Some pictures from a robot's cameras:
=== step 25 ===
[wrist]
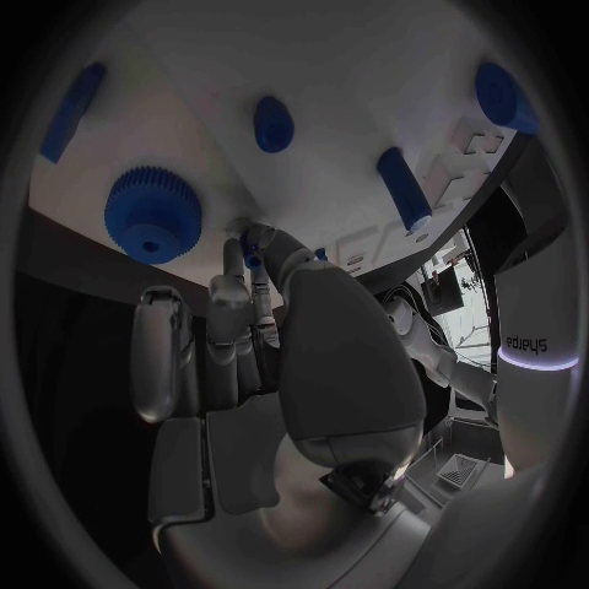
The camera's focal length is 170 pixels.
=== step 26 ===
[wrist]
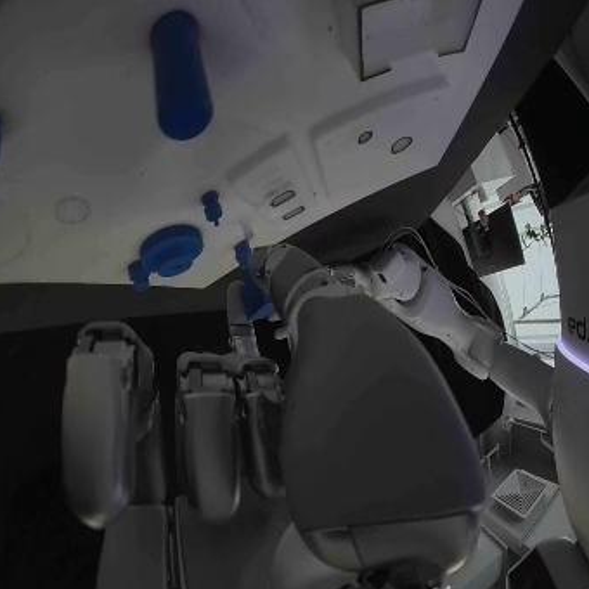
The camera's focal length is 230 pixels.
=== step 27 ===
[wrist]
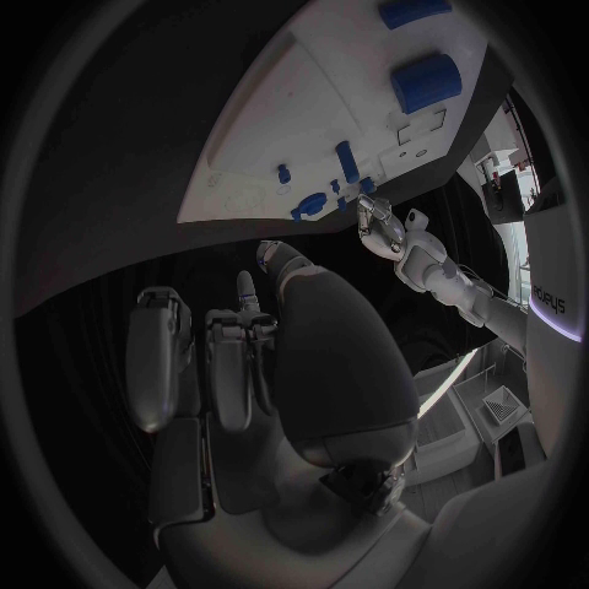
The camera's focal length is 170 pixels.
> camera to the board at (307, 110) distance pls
roughly 9.8 cm
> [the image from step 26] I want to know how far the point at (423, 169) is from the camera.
roughly 26.7 cm
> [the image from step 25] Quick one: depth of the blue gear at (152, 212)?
roughly 6.2 cm
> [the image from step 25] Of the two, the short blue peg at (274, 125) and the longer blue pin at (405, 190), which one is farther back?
the longer blue pin
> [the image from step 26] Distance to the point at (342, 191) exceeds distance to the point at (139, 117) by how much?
roughly 17.6 cm
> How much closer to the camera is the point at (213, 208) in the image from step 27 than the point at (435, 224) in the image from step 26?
113.4 cm
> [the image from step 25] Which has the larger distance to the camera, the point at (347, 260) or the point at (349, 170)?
the point at (347, 260)
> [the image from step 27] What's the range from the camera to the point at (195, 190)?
roughly 15.4 cm
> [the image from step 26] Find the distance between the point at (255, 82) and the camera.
roughly 10.5 cm
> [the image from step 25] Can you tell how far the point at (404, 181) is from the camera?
roughly 6.5 cm
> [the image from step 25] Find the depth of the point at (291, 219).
roughly 11.3 cm
